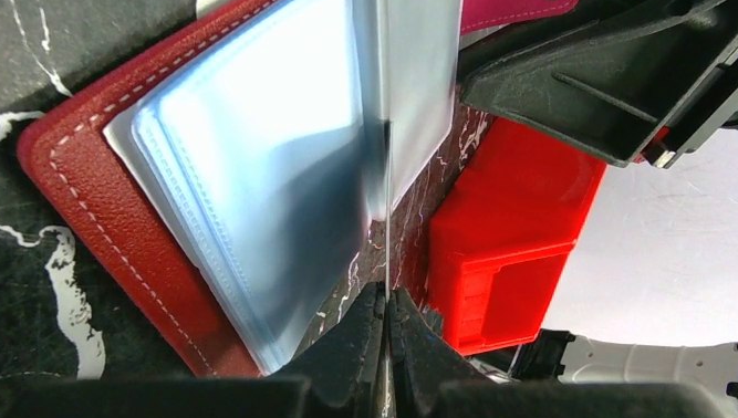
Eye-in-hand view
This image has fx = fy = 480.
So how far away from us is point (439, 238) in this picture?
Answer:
Around 27.3 centimetres.
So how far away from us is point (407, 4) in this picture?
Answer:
Around 14.5 centimetres.
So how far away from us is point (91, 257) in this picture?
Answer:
Around 9.0 centimetres.
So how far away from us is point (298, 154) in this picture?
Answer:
Around 12.2 centimetres.
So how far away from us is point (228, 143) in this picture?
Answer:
Around 9.7 centimetres.
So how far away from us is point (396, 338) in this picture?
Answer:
Around 9.5 centimetres.
